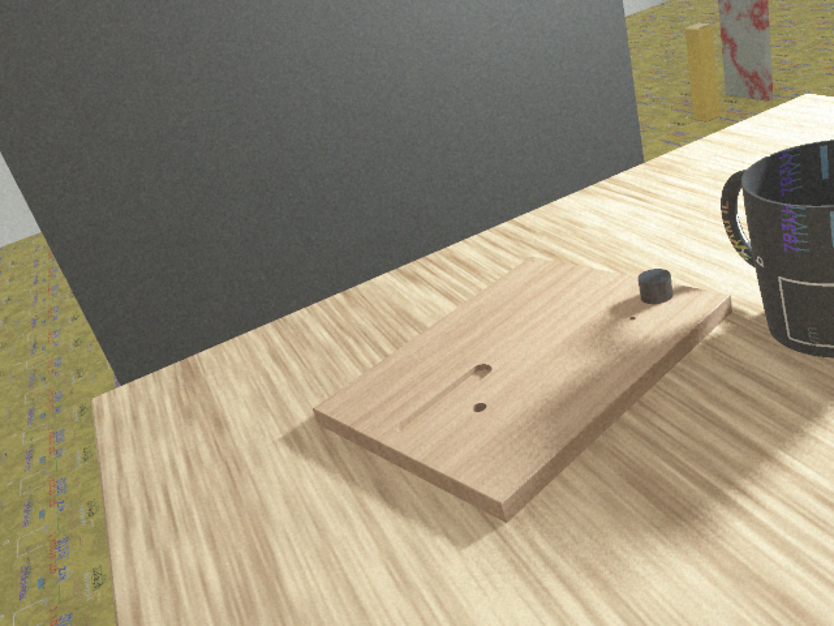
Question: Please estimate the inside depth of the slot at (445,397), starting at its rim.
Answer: 0.4 cm

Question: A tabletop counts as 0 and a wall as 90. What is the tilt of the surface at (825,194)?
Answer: 85 degrees

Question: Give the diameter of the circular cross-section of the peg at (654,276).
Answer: 2.0 cm

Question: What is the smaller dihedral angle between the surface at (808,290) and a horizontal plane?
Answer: 84 degrees

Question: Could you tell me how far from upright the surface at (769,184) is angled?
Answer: 3 degrees

